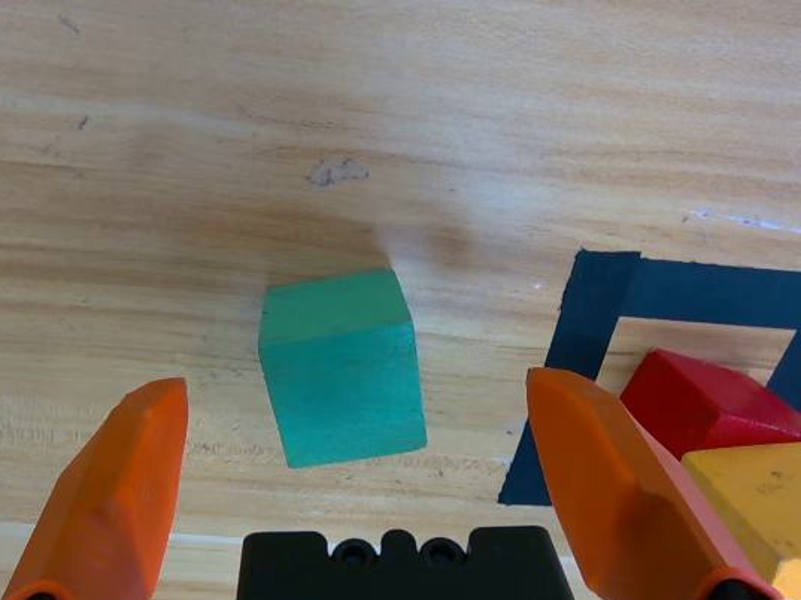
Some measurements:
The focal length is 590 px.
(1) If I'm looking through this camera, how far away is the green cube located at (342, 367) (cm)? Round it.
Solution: ~15 centimeters
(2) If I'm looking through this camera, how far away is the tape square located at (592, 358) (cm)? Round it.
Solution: ~20 centimeters
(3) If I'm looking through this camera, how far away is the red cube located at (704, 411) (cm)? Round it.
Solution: ~17 centimeters
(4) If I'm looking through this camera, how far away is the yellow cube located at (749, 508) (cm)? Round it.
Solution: ~15 centimeters
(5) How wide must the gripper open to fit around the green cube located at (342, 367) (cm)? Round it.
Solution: ~4 centimeters
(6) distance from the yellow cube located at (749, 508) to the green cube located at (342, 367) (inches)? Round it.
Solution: ~4 inches
